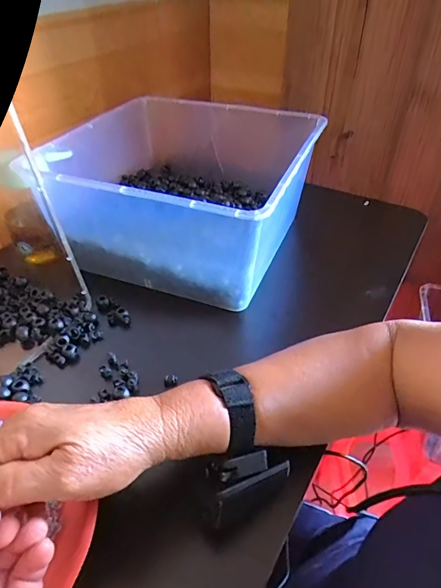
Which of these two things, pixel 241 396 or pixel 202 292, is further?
pixel 202 292

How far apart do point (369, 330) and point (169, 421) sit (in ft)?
0.60

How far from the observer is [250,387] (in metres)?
0.30

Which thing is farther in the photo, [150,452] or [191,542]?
[191,542]

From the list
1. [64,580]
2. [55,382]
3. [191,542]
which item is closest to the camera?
[64,580]

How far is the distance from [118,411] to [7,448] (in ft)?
0.21

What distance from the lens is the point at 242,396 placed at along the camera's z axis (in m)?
0.30

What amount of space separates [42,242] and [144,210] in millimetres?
185

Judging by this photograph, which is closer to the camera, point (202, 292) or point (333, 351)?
point (333, 351)

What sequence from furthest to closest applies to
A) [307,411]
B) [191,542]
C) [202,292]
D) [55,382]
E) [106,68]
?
[106,68], [202,292], [55,382], [191,542], [307,411]

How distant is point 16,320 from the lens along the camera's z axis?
455 millimetres

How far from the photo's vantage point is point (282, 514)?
35.1 cm

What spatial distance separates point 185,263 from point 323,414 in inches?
9.00

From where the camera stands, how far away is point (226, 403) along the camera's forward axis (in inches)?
11.44

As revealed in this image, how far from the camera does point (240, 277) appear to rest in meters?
0.46

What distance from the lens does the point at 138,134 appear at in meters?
0.65

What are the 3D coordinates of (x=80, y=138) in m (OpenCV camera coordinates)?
(-0.183, -0.203, 0.547)

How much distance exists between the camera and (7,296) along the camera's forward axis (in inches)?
18.87

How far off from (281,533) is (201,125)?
54.9 cm

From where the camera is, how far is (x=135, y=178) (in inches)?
25.08

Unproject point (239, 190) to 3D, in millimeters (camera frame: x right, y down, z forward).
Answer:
(29, -162, 654)

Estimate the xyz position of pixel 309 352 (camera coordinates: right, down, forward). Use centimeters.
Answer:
(7.1, 4.6, 33.1)

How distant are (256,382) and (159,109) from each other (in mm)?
506
